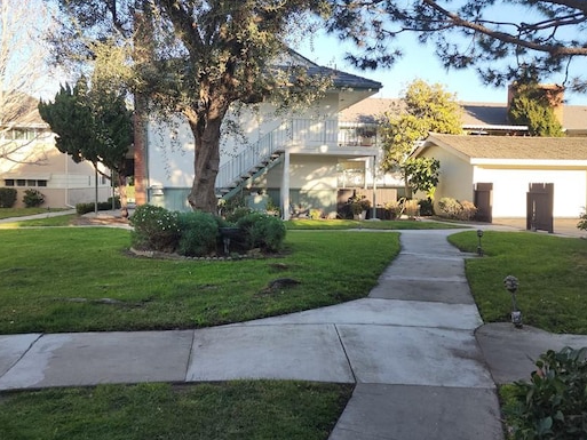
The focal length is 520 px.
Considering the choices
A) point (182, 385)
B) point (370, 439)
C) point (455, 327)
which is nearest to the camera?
point (370, 439)

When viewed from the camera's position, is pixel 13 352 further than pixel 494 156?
No

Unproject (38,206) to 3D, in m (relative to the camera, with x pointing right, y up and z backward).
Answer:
(-15.21, 0.83, -31.05)

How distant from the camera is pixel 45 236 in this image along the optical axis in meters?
14.7

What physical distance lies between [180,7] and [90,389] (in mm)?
6973

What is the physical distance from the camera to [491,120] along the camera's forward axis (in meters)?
36.7

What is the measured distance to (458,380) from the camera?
465cm

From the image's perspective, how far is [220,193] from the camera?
20.9 metres

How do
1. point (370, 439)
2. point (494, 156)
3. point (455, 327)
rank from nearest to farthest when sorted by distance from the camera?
point (370, 439) → point (455, 327) → point (494, 156)

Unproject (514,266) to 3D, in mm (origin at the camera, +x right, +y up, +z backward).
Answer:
(4295, -908, -10205)

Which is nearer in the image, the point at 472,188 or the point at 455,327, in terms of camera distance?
the point at 455,327

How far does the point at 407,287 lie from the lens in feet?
27.7

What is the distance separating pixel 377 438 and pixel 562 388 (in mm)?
1264

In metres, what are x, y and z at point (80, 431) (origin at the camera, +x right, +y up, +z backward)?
(-1.39, -1.38, -3.45)

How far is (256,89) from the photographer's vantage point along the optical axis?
10093 mm

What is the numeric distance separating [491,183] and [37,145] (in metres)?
26.0

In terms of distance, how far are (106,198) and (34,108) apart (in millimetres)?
9047

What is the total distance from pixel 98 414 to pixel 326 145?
59.4ft

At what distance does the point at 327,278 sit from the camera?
8521mm

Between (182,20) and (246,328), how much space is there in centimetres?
601

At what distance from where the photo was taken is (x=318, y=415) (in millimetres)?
3806

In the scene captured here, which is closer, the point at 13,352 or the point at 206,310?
the point at 13,352

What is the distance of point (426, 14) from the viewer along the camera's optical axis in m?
7.52
